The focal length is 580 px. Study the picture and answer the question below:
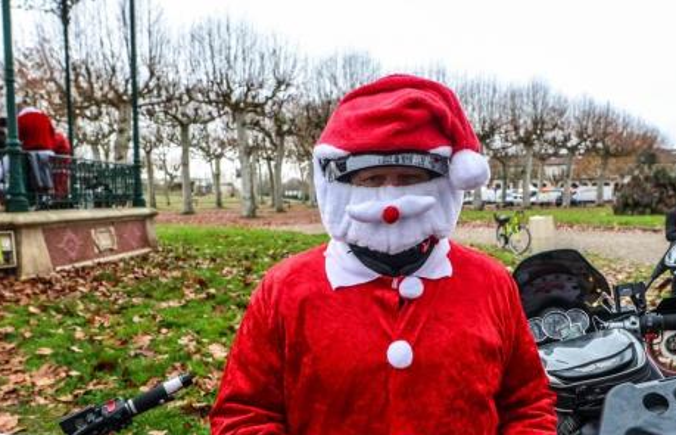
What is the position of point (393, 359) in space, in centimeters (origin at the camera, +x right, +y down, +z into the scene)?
(14, 34, 138)

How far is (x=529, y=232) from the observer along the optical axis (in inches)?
565

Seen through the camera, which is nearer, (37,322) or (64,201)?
(37,322)

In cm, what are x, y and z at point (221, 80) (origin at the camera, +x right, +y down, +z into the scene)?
(-526, -624, 2780)

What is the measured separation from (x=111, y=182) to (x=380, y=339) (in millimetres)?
11690

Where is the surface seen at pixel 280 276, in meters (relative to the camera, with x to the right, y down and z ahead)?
(-0.15, 0.16, 1.56)

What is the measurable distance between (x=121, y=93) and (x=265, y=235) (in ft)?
44.6

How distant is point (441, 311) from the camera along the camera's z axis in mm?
1467

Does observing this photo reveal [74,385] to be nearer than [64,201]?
Yes

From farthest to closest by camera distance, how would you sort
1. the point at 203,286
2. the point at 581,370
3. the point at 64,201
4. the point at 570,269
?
the point at 64,201
the point at 203,286
the point at 570,269
the point at 581,370

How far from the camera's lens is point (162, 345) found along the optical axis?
547cm

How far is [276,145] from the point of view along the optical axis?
3443cm

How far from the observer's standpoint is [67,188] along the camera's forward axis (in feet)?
35.3

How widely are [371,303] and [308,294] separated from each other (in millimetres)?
163

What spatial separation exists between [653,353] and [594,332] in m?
3.17

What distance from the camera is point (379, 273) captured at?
1.51 metres

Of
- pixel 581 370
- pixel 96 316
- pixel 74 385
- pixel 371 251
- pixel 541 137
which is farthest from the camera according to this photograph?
pixel 541 137

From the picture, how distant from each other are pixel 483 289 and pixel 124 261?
9845mm

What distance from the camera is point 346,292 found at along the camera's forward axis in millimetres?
1483

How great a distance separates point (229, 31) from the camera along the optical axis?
2738 cm

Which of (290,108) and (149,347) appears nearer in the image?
(149,347)

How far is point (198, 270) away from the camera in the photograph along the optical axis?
30.4 ft

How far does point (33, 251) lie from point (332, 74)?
25761 mm
